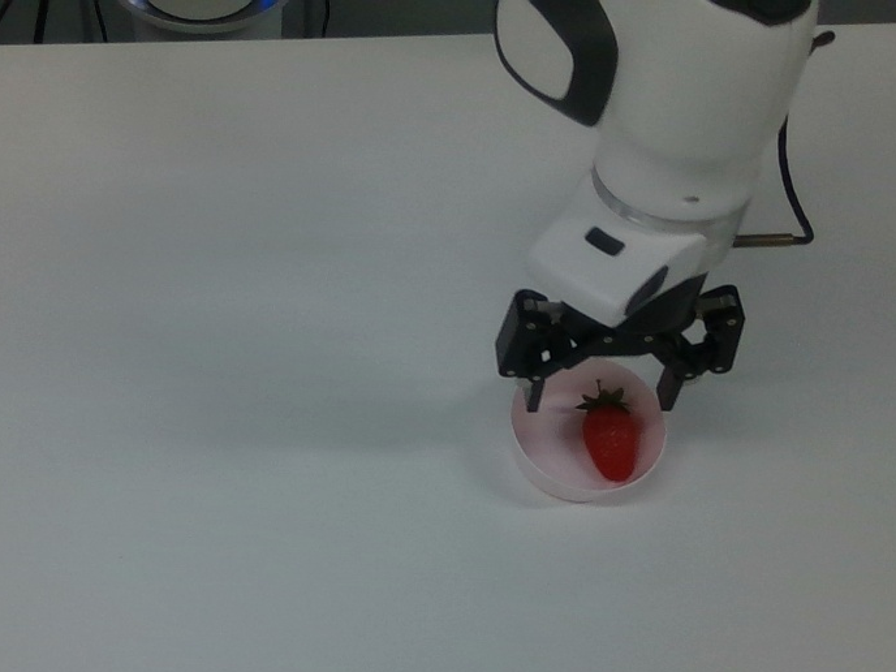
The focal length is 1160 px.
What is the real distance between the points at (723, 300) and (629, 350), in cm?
6.5
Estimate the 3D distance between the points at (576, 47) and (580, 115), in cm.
4.1
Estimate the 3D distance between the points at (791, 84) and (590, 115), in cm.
10.0
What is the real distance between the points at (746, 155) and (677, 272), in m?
0.076
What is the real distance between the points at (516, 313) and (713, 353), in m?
0.134
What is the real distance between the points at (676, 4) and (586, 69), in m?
0.065
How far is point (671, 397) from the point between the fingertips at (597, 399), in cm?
5.0
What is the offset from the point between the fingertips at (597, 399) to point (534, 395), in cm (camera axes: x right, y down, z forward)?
-4.9, -0.1, -2.3
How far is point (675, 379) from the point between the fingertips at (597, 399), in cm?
5.8
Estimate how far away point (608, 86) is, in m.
0.591
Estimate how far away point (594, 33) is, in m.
0.576
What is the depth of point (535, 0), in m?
0.591
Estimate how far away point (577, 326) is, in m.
0.734
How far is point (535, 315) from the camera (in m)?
0.729
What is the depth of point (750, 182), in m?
0.608
